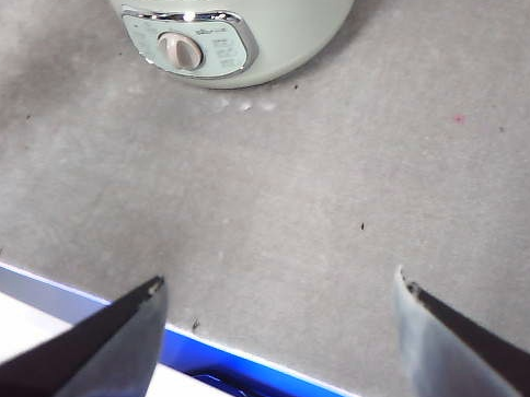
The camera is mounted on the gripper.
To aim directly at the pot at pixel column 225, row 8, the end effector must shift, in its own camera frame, up.
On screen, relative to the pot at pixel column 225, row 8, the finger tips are lower.
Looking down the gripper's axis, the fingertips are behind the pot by 0.31 m.
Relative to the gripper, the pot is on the left.
